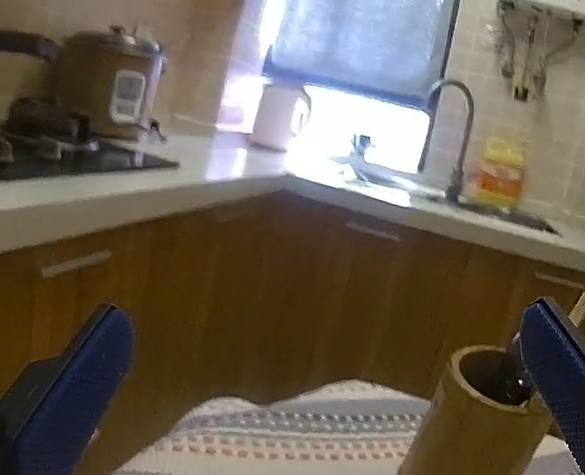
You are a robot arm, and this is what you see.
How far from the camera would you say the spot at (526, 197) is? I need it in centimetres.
162.4 cm.
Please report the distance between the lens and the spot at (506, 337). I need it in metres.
1.181 m.
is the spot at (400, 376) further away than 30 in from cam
Yep.
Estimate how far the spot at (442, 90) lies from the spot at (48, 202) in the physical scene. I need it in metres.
1.459 m.
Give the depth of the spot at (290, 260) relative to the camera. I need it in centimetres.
132.9 cm.
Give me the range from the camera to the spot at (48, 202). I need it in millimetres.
537 mm.
